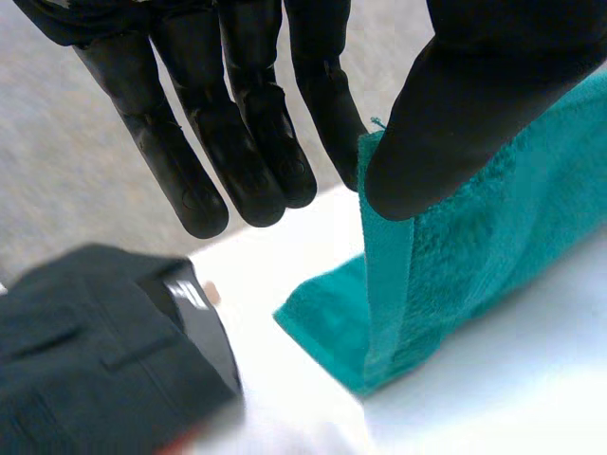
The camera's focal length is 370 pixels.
**Check the photo: how much farther is point (x=52, y=165) than point (x=263, y=372)?**
Roughly 26.7 cm.

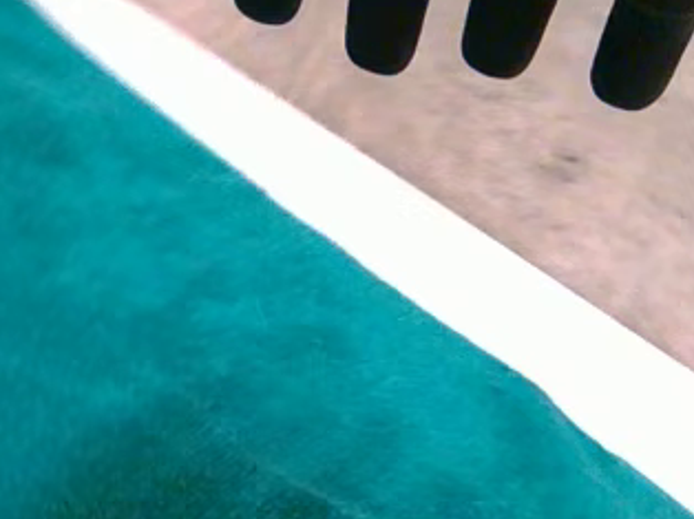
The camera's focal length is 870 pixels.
**Check the photo: how much farther is point (x=434, y=197) than point (x=582, y=376)?**
Roughly 17.3 cm.

